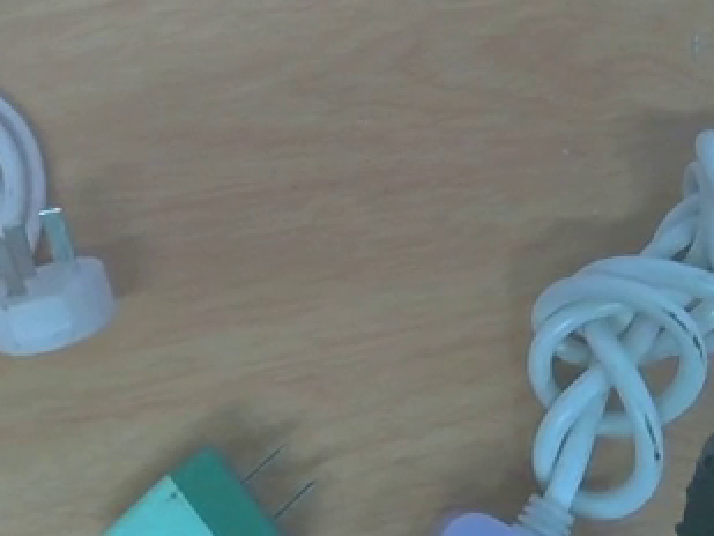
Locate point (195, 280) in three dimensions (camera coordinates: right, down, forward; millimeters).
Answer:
(-51, 4, 284)

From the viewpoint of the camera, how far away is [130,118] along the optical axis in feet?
0.98

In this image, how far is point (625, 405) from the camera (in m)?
0.25

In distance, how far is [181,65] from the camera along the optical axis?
303mm

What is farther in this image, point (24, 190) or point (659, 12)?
point (659, 12)

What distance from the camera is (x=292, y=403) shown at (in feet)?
0.91

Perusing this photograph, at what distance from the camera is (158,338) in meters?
0.28

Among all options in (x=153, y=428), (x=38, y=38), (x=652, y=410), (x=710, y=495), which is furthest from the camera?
(x=38, y=38)

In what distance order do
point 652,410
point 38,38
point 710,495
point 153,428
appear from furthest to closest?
point 38,38
point 153,428
point 652,410
point 710,495

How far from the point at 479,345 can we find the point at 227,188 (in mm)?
92

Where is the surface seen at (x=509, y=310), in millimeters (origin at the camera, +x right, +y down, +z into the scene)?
(45, 12, 285)

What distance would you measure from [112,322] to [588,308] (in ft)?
0.46

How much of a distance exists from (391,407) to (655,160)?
11.6 cm

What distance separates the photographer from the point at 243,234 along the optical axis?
288 mm

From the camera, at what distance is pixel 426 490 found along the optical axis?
0.27 metres

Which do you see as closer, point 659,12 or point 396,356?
point 396,356

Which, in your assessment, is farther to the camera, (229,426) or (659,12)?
(659,12)

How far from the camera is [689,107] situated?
30.5 centimetres

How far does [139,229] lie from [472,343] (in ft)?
0.36

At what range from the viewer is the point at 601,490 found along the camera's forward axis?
0.27m

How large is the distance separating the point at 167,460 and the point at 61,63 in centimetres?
13.9

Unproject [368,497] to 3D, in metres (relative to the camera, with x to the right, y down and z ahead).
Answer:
(0.002, 0.065, 0.270)
